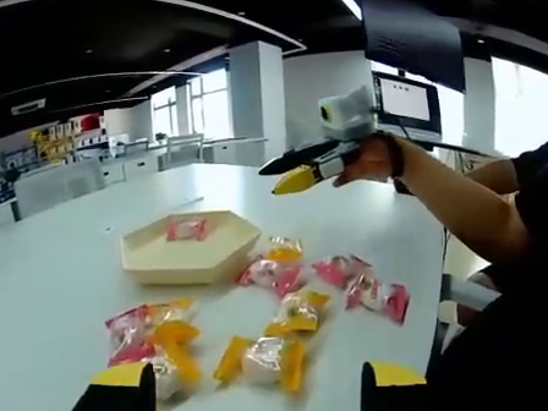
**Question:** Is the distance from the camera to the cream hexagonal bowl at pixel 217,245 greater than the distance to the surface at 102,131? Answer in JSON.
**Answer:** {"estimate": false}

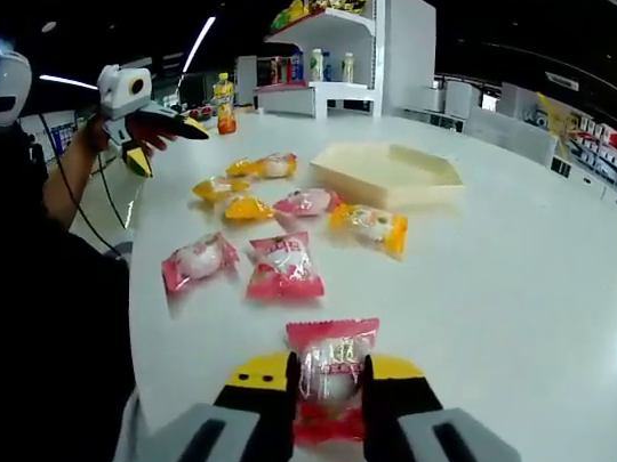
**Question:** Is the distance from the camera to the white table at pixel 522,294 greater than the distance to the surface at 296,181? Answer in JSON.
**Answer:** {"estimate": false}

